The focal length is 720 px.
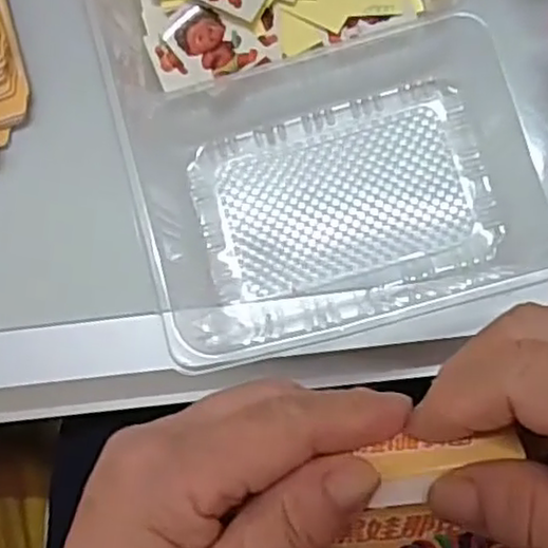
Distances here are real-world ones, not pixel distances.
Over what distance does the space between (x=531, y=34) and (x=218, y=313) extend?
6.82 inches

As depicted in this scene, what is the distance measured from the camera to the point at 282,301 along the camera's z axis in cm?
29.5

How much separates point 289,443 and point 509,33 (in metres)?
0.202

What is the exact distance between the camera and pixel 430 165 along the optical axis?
0.297 metres

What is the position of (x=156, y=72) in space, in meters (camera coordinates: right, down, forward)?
(-0.048, -0.083, 0.296)

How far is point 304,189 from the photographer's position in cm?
30.4

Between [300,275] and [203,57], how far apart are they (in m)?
0.098

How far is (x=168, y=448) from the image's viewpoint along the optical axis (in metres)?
0.192

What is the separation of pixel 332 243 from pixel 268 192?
1.35 inches

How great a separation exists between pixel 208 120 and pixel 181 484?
17.0cm

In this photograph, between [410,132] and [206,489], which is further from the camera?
[410,132]

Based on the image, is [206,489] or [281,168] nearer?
[206,489]

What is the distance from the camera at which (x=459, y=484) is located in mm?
203

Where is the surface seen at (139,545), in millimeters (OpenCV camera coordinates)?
(-33, 68, 183)

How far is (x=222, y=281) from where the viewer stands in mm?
296

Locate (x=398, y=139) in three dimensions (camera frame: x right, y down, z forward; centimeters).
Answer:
(5.2, -5.6, 30.1)

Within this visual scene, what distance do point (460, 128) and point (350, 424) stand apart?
0.476ft

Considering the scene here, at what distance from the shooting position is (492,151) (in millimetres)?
292

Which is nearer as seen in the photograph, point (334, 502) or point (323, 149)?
point (334, 502)

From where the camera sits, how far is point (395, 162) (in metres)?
0.301

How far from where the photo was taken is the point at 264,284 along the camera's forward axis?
29.7 centimetres
